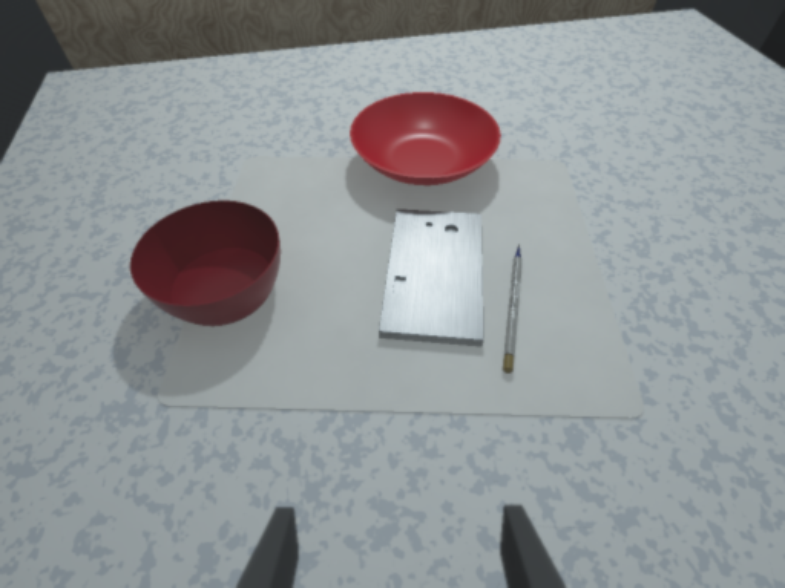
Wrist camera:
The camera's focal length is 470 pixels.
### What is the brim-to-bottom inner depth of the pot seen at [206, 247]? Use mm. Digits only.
39

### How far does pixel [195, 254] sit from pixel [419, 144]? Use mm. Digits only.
235

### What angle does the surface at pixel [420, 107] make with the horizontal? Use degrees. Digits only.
52

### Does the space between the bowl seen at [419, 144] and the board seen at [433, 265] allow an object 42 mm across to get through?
no

